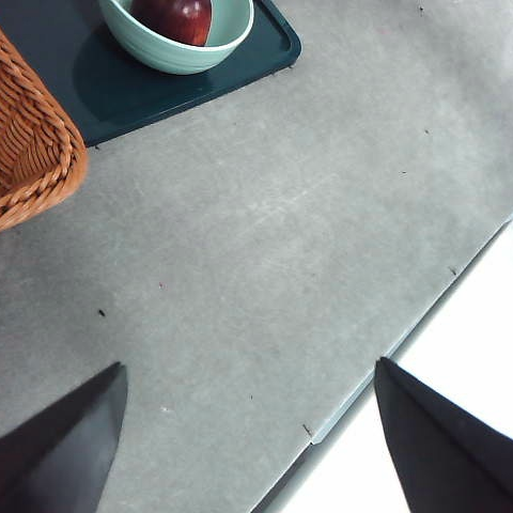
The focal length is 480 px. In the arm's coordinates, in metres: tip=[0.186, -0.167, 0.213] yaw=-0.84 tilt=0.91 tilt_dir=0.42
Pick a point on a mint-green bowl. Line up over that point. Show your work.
Mint-green bowl: at (162, 53)
Going straight down, the gripper lands at: (133, 456)
Error right in the picture ≈ -0.017 m (measured in the arm's xy plane; from this camera angle, the point appears right of the landing spot)
Error up in the picture ≈ 0.260 m
Picture right, in the arm's axes = (cos(yaw), sin(yaw)) = (cos(-0.84), sin(-0.84)) = (0.667, -0.745)
Picture up, in the arm's axes = (-sin(yaw), cos(yaw)) = (0.745, 0.667)
Move = error right * picture right + error up * picture up = -0.017 * (0.667, -0.745) + 0.260 * (0.745, 0.667) = (0.182, 0.186) m
New position = tip + move = (0.186, -0.167) + (0.182, 0.186) = (0.368, 0.019) m
Length of the move = sqrt(0.182^2 + 0.186^2) = 0.260 m
Lined up before the move (within 0.02 m)? 0.260 >= 0.02, so no
